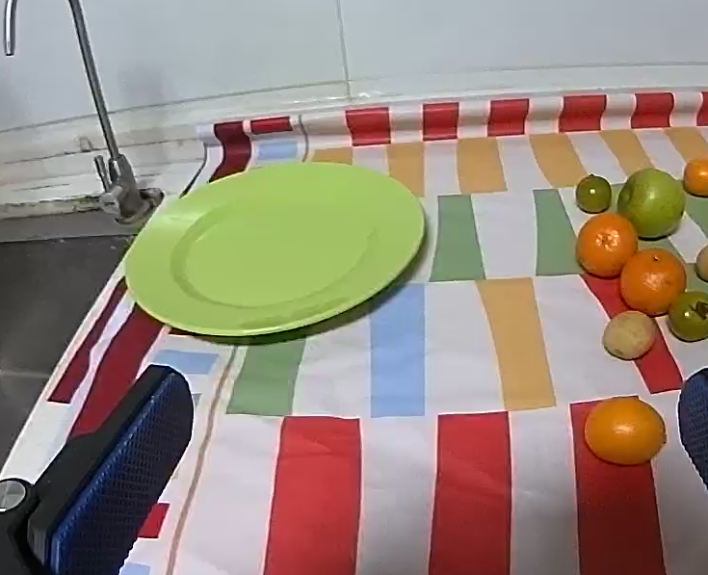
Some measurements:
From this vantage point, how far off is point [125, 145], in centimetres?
Approximately 60.6 centimetres
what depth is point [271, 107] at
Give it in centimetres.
Approximately 57.3 centimetres
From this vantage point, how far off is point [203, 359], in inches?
Approximately 13.9 inches
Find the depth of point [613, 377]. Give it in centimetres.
Approximately 29.6 centimetres
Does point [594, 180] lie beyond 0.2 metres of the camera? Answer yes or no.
Yes
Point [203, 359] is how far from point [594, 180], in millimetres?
Approximately 306 millimetres
